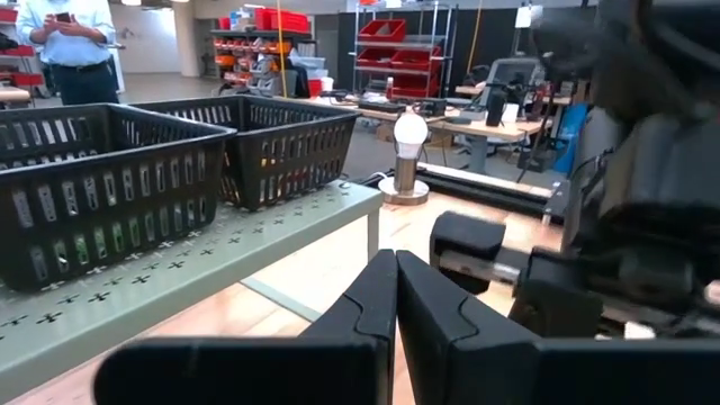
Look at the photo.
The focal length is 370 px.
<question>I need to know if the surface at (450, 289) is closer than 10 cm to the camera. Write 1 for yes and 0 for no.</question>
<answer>1</answer>
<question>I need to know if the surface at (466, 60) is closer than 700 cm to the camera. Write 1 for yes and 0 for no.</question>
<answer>1</answer>
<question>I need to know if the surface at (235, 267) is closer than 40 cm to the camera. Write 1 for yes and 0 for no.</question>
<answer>1</answer>
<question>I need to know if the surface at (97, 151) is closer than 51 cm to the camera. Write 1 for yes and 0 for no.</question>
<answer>1</answer>
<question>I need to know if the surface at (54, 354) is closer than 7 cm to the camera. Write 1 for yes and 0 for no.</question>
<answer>0</answer>
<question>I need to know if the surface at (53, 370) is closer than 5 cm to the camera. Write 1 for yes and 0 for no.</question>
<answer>0</answer>
